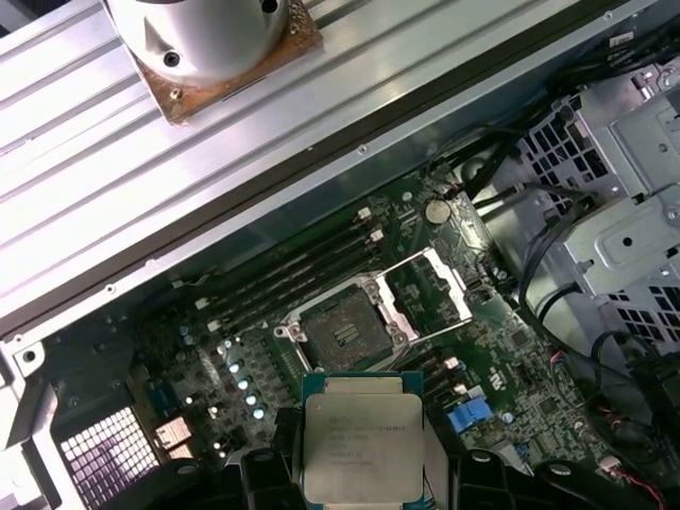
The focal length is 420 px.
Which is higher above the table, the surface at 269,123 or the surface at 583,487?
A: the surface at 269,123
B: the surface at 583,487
B
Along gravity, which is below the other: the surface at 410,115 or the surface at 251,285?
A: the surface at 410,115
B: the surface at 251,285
B
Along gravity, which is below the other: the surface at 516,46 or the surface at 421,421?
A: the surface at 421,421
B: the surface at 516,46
B
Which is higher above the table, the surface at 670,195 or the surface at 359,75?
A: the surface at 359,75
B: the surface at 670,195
B
